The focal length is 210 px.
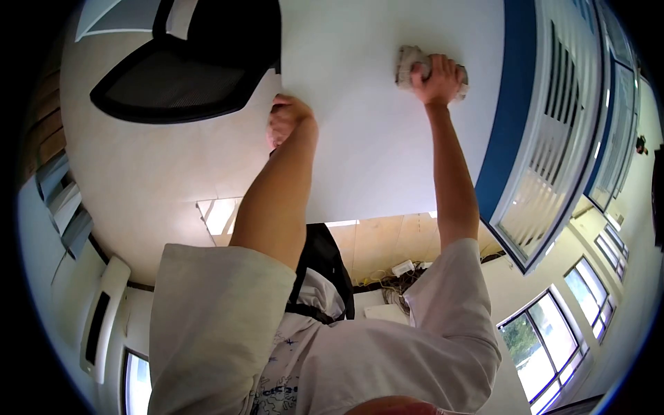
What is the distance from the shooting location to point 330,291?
553 mm

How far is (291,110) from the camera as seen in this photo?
396 mm

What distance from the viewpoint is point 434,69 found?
36.7cm

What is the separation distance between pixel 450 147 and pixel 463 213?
0.14 metres

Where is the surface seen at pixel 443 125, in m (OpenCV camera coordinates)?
(0.206, -0.154, 0.394)

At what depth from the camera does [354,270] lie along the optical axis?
2.12 m

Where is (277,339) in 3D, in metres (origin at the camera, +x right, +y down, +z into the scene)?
(-0.091, 0.191, 0.232)

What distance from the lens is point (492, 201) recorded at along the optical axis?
567mm

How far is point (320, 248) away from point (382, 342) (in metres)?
0.50

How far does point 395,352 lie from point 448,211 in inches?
9.60

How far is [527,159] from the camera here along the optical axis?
0.43 meters

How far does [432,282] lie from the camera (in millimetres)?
301

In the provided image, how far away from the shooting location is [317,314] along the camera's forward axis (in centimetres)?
46.0

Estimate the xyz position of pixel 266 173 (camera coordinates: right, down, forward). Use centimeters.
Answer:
(-8.4, -2.7, 22.0)

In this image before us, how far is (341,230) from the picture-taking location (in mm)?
1763
